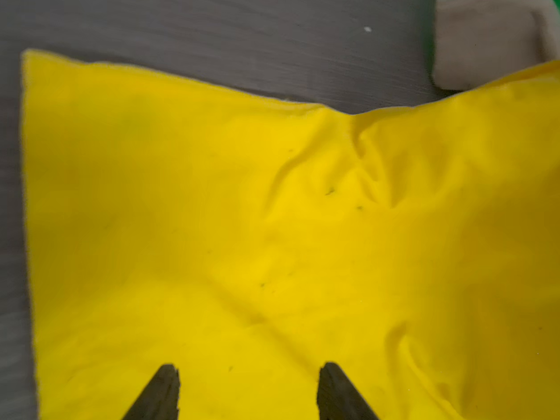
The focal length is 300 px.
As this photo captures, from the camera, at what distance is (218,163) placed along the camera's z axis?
8.26 inches

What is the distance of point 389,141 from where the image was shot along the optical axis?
0.266 meters

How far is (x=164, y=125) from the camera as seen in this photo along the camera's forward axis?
19.4cm

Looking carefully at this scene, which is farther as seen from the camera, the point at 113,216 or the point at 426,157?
the point at 426,157

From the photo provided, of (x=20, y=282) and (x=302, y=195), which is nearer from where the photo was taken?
(x=20, y=282)

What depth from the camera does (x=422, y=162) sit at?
0.257 m

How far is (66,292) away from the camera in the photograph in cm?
14.7

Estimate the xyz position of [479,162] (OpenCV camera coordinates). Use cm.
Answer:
(14.7, -3.3, 24.4)

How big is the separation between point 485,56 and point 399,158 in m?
0.213

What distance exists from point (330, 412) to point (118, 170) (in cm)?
16.1

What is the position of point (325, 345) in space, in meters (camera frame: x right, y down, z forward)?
(0.033, 0.096, 0.230)

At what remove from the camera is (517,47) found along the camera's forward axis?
35.5 cm

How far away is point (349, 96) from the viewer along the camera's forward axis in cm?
32.0

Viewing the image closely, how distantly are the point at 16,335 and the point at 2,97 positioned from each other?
0.122 metres

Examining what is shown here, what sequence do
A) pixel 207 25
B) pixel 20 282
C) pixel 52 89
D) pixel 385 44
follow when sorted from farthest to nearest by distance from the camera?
1. pixel 385 44
2. pixel 207 25
3. pixel 52 89
4. pixel 20 282

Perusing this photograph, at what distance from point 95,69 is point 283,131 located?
13.7cm

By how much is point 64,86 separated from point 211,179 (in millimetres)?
103

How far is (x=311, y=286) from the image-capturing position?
235mm

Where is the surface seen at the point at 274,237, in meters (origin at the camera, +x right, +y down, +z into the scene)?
(-0.005, 0.019, 0.225)

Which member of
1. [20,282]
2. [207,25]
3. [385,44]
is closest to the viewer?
[20,282]

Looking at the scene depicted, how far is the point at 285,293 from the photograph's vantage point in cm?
22.2

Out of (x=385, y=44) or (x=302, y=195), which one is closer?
(x=302, y=195)

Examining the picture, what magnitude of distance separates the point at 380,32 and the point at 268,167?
25.7 centimetres
